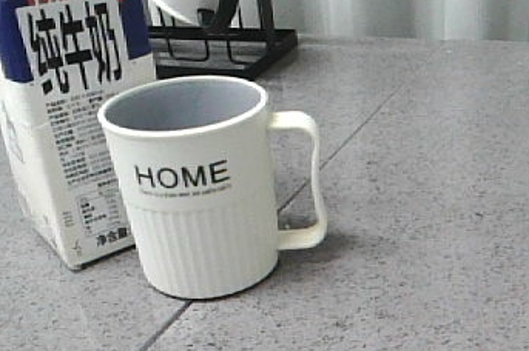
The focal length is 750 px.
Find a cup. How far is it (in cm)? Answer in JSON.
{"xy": [196, 185], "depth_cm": 35.2}
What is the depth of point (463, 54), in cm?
72.9
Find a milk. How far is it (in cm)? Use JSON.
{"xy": [62, 100], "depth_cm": 38.9}
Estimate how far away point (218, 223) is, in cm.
36.8
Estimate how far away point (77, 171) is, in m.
0.41
